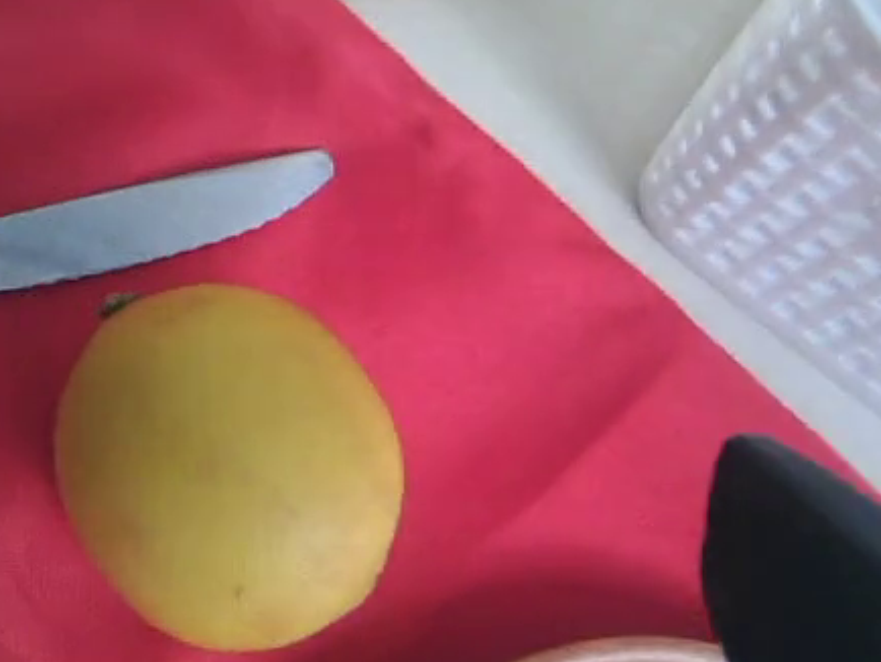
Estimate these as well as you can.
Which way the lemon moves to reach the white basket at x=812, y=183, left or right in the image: right.
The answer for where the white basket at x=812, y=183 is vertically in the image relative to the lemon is up.
